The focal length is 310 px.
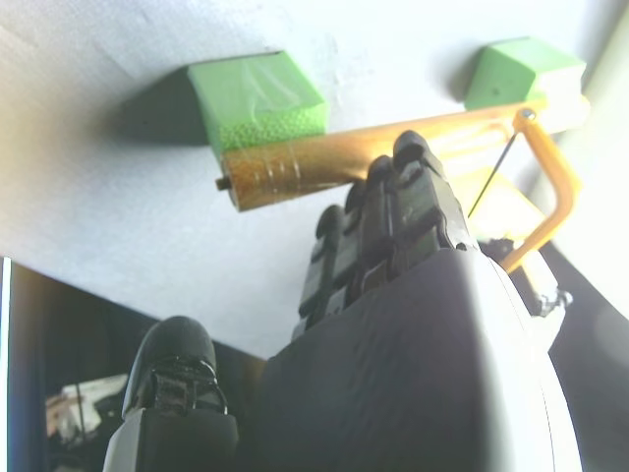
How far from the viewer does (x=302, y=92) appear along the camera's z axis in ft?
0.403

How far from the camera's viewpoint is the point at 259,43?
0.137 m

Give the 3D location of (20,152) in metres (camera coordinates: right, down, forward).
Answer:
(-0.128, -0.035, 0.119)

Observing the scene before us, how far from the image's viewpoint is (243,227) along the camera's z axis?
0.218 meters

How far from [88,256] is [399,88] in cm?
21.2

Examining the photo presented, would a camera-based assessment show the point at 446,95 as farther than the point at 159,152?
Yes

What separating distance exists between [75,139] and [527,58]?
25.9 centimetres

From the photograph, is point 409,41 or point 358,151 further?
point 409,41

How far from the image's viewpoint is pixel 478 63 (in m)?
0.215

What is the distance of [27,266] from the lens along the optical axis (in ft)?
0.509

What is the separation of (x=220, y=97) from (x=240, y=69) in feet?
0.075

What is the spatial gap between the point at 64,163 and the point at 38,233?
0.143ft

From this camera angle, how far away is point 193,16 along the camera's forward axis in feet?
0.384

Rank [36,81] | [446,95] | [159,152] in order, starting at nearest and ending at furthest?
[36,81]
[159,152]
[446,95]

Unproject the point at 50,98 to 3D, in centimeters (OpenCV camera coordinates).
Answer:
(-10.8, -5.4, 11.2)

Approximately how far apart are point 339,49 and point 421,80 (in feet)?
0.229

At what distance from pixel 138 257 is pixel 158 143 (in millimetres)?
80

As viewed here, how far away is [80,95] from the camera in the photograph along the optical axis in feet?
0.382

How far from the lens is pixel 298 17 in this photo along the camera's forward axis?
0.449 feet

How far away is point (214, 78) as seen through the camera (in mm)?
123

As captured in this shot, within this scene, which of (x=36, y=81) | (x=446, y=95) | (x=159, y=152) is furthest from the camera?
(x=446, y=95)

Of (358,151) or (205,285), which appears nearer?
(358,151)

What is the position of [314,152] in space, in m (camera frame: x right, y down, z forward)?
(-0.008, -0.033, 0.119)
